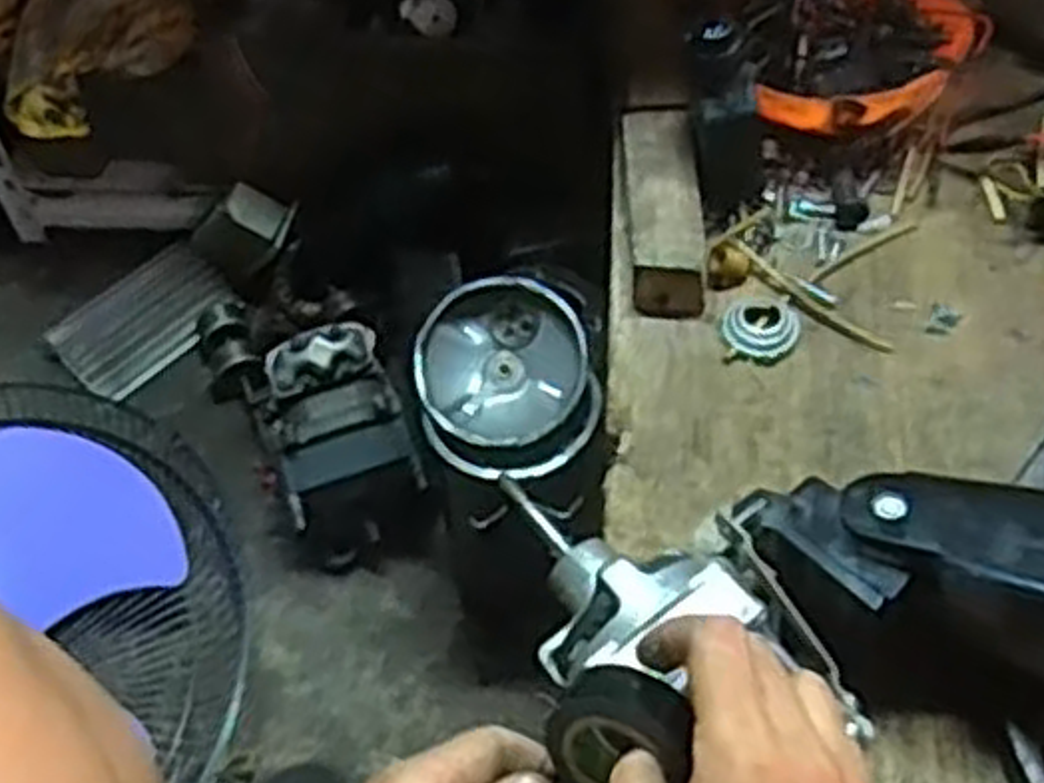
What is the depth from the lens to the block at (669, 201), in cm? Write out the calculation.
Edge pixels: (652, 110), (674, 319)
Physical size across the line of sight: about 11.9 cm
Size in the image = sqrt((674 - 652)^2 + (319 - 110)^2) = 210 px
Focal length: about 1240 px
Depth = focal length * physical size / size in the image = 1240 * 11.9 / 210 = 70.3 cm
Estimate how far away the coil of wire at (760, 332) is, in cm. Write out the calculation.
Edge pixels: (719, 332), (800, 332)
Physical size across the line of sight: about 4.3 cm
Size in the image = 800 - 719 = 81 px
Depth = focal length * physical size / size in the image = 1240 * 4.3 / 81 = 65.8 cm
